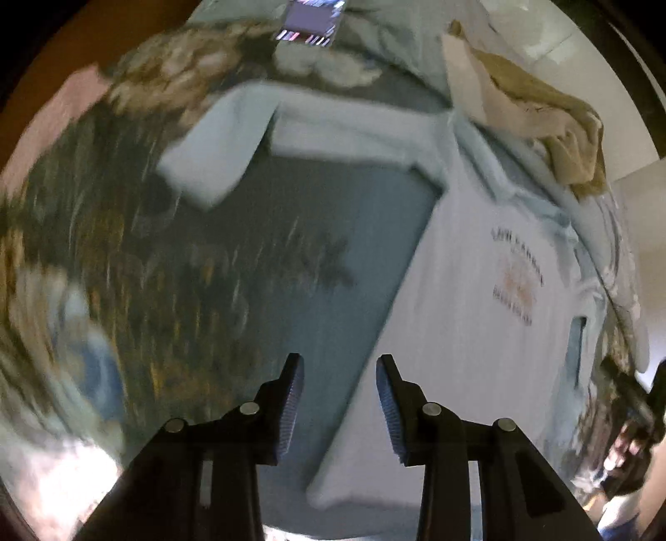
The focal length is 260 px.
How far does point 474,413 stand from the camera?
0.218 m

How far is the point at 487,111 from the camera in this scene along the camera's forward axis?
256 millimetres

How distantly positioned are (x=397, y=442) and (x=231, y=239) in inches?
7.19

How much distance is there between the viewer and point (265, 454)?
0.210 ft

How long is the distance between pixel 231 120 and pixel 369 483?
366 mm

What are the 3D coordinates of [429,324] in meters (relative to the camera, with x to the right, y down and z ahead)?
(0.086, 0.035, 0.220)

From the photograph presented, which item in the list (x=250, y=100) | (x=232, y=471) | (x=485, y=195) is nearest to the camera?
(x=232, y=471)

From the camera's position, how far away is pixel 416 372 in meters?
0.209

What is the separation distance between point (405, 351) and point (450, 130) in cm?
29.6

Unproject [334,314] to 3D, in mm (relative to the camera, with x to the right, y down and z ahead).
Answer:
(0, 23, 204)

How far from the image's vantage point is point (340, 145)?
230 mm

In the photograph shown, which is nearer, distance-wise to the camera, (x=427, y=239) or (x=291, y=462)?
(x=291, y=462)

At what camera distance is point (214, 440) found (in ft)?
0.206

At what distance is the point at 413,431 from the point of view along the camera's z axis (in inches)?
2.78

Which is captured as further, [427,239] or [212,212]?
[427,239]

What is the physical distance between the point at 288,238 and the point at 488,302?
0.219m

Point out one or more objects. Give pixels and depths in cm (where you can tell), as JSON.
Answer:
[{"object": "crumpled tan garment", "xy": [541, 117]}, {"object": "pale white T-shirt", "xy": [479, 291], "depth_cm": 24.3}, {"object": "floral bedspread", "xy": [104, 250]}]

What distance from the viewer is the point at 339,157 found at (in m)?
0.232
